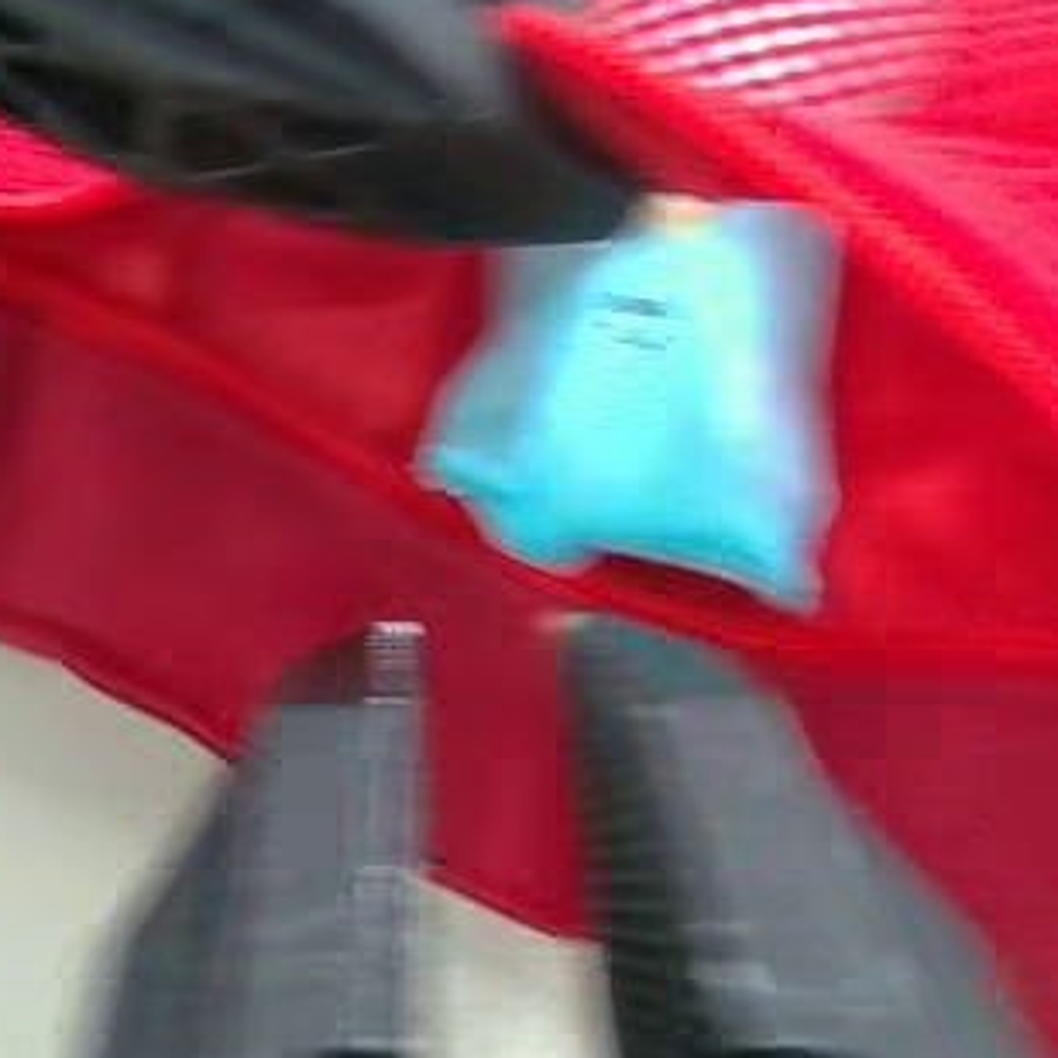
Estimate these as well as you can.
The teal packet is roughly 0.04 m across.
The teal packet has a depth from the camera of 0.12 m.
